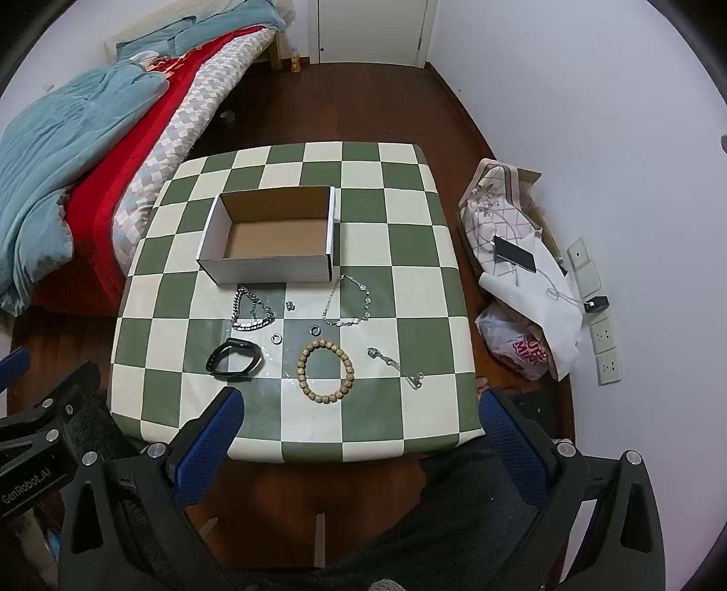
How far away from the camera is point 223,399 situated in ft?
0.307

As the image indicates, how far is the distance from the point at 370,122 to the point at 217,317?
4.428ft

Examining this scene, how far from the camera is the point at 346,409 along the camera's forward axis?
33.5 cm

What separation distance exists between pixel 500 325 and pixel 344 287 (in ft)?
1.866

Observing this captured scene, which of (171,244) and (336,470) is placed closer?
(171,244)

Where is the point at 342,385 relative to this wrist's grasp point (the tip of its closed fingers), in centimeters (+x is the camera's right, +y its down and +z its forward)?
(-2.6, 6.0, 21.6)

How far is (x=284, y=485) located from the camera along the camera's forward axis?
2.138 feet

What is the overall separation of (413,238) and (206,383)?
14.82 inches

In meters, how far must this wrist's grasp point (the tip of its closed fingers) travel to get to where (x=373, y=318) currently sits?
0.252

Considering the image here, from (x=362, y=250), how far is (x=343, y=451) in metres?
0.285

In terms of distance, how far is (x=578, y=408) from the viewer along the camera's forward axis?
66.6 centimetres

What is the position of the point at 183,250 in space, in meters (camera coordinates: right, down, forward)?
(-0.306, -0.101, 0.404)

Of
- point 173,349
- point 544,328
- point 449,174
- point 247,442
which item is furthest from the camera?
point 449,174

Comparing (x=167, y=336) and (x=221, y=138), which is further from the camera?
(x=221, y=138)

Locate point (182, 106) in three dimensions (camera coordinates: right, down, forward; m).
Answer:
(-0.567, -0.639, 0.571)

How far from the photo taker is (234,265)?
338mm

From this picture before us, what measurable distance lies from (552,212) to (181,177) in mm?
1118

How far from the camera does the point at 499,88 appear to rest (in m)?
0.889

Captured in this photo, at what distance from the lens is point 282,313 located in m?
0.375

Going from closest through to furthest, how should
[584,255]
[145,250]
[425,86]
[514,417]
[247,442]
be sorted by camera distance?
[514,417] → [247,442] → [145,250] → [584,255] → [425,86]

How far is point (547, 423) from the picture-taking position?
0.733m

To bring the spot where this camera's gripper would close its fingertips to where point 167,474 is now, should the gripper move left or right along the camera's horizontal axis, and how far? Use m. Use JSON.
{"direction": "left", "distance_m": 0.057}

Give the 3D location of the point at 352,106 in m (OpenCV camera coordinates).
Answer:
(-0.054, -1.166, 1.311)

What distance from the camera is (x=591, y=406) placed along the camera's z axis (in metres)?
0.608

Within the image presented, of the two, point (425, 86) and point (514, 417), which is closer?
point (514, 417)

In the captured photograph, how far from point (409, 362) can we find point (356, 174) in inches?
13.78

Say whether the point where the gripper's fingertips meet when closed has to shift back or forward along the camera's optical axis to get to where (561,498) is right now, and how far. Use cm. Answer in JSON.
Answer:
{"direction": "back", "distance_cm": 8.6}
